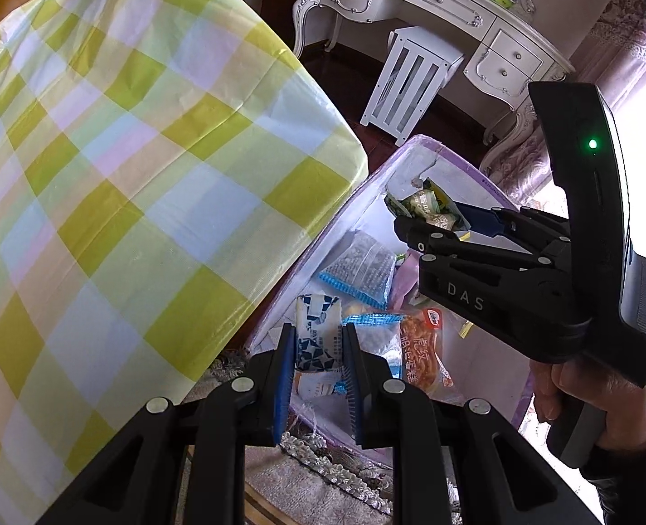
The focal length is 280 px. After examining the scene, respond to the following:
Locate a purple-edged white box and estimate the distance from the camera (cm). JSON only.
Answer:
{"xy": [413, 143], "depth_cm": 28.4}

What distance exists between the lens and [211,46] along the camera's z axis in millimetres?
171

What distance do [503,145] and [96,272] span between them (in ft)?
4.559

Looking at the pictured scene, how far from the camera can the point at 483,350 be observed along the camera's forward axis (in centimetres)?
31.2

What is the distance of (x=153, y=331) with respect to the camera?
0.424ft

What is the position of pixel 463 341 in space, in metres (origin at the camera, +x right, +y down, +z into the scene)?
(0.186, 0.103, 0.324)

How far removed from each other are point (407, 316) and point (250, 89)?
26.0 centimetres

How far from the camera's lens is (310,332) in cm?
11.6

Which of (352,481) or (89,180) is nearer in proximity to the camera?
(352,481)

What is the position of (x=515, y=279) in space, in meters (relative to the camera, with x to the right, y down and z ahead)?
(0.078, 0.007, 0.093)

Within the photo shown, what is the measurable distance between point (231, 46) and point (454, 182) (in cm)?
29.5

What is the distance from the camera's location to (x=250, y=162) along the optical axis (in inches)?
7.33

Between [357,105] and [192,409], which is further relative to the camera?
[357,105]

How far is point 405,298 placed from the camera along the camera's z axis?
29.0 centimetres

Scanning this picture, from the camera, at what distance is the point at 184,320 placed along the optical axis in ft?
0.448

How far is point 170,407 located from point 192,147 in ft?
0.599

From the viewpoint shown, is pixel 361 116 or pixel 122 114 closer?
pixel 122 114

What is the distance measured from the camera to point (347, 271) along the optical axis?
293mm
